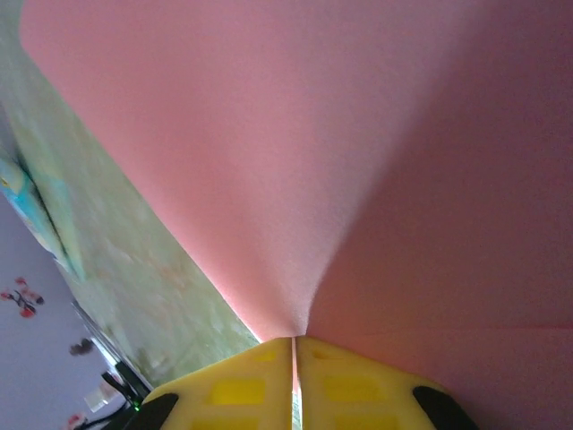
Operator: Between pixel [12, 202] and the paper at [295, 161], how far is it?
Robot: 34.4 cm.
Operator: As seen in the photo, which lies farther from the camera: the paper at [295, 161] or pixel [12, 202]?
Robot: Pixel [12, 202].
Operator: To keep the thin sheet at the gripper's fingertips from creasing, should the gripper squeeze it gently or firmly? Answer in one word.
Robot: Gently
Operator: Is it the case that pixel [224, 323] lies farther from the camera than pixel [200, 350]? Yes or no?
Robot: No.
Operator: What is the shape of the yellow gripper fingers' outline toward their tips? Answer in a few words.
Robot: Tapered, narrowing toward the tip
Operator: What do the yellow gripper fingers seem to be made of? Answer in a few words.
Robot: Molded plastic
